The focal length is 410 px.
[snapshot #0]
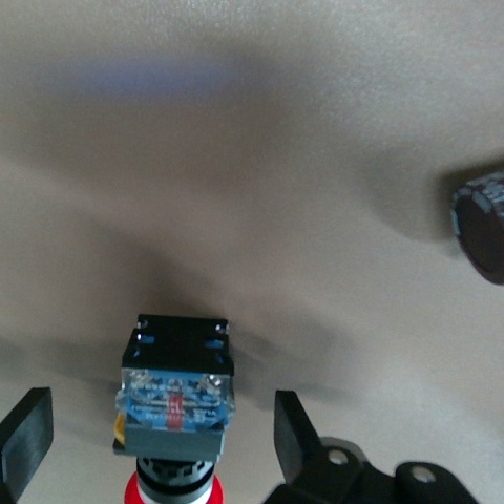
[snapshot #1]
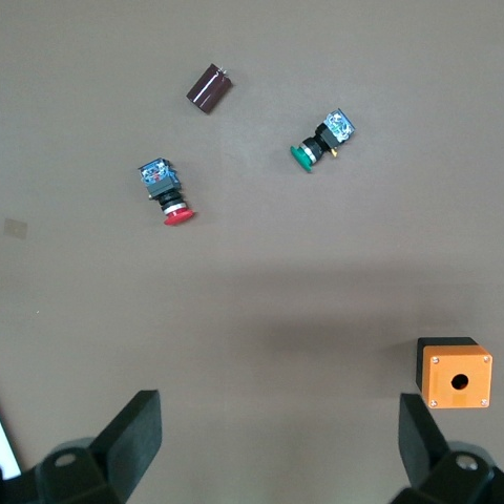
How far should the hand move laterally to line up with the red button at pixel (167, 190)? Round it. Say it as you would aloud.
left: sixteen centimetres

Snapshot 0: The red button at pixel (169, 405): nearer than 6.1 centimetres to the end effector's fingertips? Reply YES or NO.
YES

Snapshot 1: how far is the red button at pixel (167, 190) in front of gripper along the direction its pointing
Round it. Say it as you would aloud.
thirty-six centimetres

